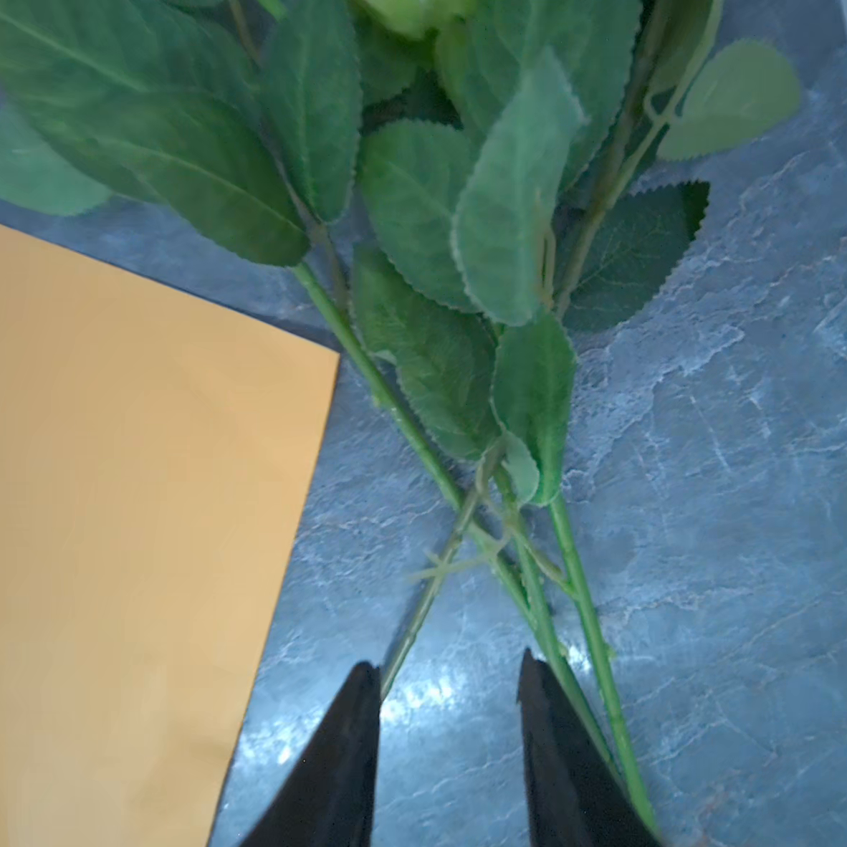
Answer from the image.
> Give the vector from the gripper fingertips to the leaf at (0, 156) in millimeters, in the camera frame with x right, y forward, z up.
(-128, 45, 120)
